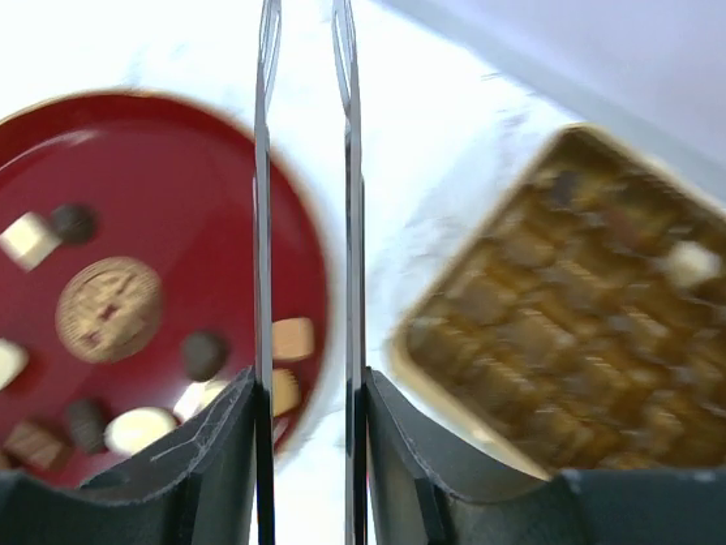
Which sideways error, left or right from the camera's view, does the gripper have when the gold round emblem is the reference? right
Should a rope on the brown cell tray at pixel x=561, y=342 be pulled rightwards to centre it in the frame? no
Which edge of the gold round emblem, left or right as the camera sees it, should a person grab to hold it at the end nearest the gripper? right
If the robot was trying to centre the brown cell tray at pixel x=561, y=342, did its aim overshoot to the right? no
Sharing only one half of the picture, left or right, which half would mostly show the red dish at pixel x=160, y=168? left
